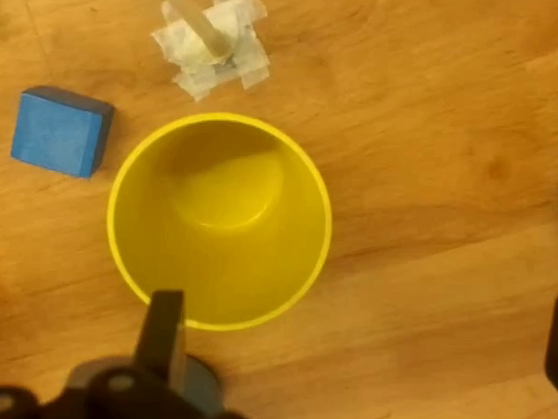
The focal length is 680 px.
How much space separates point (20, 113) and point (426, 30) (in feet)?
0.578

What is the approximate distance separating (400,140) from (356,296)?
0.256 feet

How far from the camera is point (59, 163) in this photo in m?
0.280

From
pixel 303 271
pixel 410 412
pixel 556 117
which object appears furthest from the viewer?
pixel 410 412

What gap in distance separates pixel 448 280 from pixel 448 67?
10.1 cm

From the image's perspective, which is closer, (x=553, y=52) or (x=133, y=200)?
(x=133, y=200)

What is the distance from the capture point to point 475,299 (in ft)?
1.107

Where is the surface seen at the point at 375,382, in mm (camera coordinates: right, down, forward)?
(49, 88, 347)

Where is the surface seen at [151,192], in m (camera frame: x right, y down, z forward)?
(-0.055, -0.007, 0.290)

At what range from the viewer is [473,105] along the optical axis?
0.313 meters

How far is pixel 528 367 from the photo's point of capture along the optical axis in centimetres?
34.8

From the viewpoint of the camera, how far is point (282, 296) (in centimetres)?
25.1

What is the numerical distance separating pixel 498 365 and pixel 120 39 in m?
0.241

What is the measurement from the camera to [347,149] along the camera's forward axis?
0.316 m

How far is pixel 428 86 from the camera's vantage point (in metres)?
0.310

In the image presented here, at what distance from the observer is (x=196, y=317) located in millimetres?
249

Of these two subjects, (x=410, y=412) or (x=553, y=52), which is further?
(x=410, y=412)

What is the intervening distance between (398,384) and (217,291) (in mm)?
128

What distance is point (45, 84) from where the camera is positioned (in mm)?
300

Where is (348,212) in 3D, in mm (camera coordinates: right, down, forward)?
(32, 1, 323)

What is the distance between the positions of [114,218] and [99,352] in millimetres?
129

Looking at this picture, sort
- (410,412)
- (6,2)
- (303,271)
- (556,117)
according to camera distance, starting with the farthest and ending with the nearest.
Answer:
(410,412) → (556,117) → (6,2) → (303,271)

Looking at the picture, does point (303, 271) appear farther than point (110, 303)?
No
